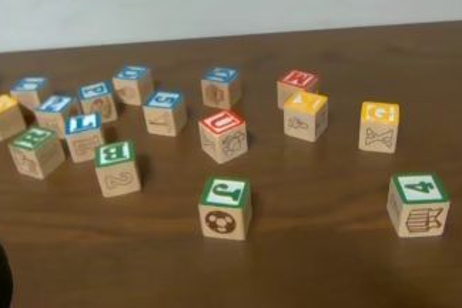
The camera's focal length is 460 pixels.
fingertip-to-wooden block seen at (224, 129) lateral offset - 0.9cm to the left
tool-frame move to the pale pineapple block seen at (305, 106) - 6.0cm to the right, 9.6cm down, 29.4cm forward
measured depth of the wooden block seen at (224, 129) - 38.4cm
